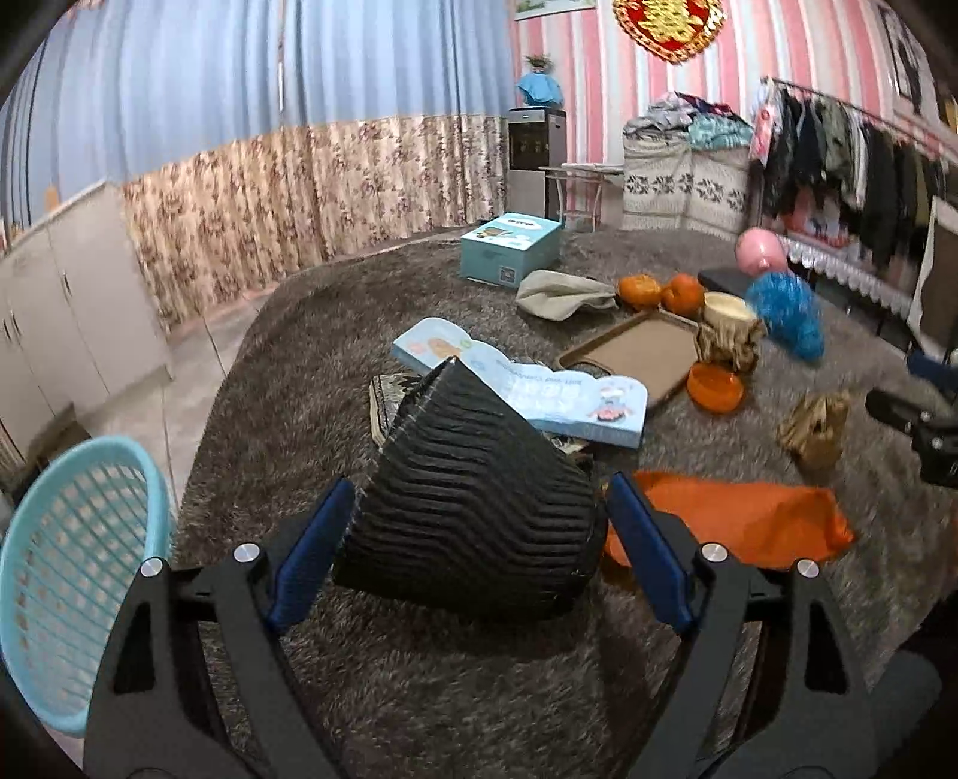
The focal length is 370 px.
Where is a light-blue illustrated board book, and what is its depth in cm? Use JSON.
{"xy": [538, 383], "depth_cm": 21.8}
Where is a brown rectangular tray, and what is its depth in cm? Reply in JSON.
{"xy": [634, 355], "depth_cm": 25.6}
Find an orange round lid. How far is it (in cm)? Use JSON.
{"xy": [715, 386], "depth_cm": 20.5}
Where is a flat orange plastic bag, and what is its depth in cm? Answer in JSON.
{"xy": [749, 522], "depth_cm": 11.9}
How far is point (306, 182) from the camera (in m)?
1.82
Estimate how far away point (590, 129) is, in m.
2.28
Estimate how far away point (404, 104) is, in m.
1.97
